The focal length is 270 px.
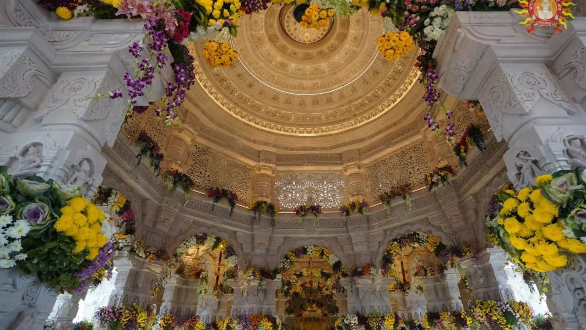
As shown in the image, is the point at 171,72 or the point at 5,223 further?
the point at 171,72

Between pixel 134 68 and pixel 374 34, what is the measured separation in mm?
8242

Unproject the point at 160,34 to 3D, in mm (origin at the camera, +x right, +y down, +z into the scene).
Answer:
(-1219, -1202, 2494)

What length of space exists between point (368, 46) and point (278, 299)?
10.9 metres

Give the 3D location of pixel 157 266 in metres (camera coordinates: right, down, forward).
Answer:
(-3.21, 2.38, 6.38)

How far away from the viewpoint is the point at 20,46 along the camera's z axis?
2301mm

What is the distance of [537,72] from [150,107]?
726 centimetres

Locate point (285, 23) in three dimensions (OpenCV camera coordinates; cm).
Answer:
(-26, -486, 927)

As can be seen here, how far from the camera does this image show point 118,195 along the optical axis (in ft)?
18.9

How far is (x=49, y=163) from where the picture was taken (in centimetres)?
200

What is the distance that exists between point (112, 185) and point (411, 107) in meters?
8.26

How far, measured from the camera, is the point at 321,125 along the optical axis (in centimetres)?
999

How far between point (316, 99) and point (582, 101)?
8.05 meters

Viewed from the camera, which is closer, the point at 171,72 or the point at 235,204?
the point at 171,72

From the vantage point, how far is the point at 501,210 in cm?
228

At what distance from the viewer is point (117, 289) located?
19.1 ft

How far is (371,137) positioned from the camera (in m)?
9.20

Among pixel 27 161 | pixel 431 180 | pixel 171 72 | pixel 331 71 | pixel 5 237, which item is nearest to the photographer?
pixel 5 237

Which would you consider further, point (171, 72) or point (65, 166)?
point (171, 72)

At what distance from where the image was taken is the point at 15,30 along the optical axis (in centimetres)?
230

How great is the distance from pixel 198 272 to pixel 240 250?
201 inches

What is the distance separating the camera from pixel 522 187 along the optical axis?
7.66ft

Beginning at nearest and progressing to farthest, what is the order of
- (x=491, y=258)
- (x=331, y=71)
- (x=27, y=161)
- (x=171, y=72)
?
(x=27, y=161) < (x=171, y=72) < (x=491, y=258) < (x=331, y=71)
